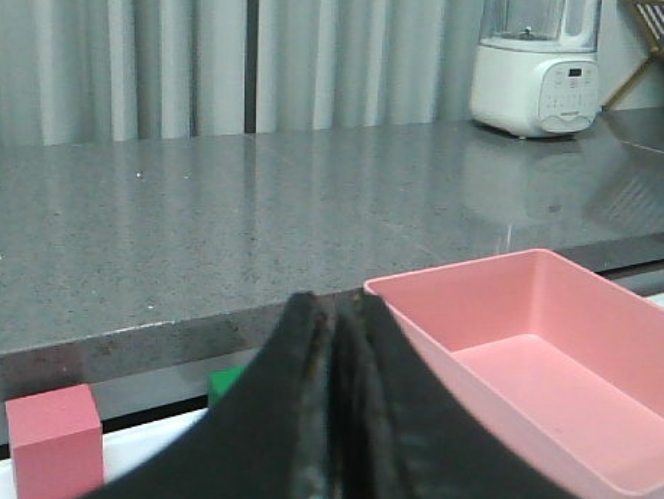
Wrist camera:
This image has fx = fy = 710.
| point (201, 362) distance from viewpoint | 64.5 cm |
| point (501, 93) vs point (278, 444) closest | point (278, 444) |
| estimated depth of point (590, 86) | 130.8 cm |
